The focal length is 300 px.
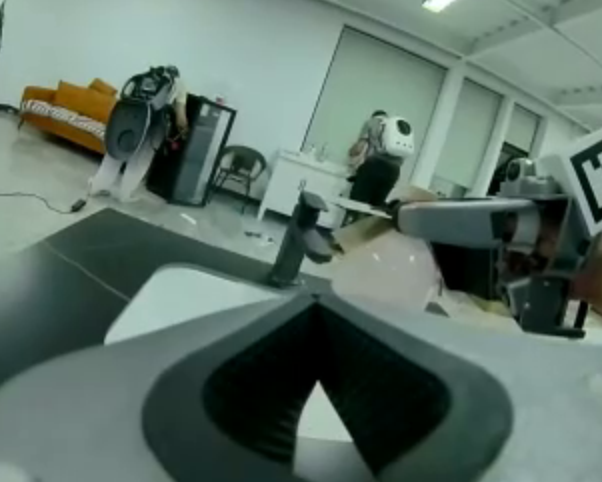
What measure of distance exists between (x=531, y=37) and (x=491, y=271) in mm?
3210

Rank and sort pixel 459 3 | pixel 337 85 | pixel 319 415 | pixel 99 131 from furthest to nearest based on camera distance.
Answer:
1. pixel 337 85
2. pixel 99 131
3. pixel 459 3
4. pixel 319 415

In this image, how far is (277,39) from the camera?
2983 millimetres

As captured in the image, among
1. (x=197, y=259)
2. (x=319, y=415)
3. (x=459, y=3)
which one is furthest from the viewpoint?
(x=459, y=3)

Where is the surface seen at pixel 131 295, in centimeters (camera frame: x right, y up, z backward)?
(-23.3, -8.4, -40.6)

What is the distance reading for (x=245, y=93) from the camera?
3.194 m

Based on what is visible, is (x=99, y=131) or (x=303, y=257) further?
(x=99, y=131)

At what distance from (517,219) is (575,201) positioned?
4.3cm

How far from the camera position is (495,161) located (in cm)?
360.7

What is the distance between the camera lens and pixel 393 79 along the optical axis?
3271 millimetres

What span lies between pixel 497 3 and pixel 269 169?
3035 mm

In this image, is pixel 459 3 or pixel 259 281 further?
pixel 459 3

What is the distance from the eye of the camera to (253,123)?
131.15 inches

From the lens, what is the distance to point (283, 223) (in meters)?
3.352

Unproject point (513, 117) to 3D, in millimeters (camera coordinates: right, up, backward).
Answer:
(3083, 1601, -3518)

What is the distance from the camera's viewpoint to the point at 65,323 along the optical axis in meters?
0.306

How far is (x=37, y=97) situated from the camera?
256.1 cm

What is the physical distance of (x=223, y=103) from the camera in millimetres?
3201

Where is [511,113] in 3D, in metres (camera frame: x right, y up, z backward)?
(2.959, 1.608, -3.399)

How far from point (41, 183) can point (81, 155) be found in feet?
3.478

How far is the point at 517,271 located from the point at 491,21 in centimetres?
347.3

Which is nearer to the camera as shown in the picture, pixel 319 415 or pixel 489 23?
pixel 319 415

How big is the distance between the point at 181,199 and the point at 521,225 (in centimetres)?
290.8
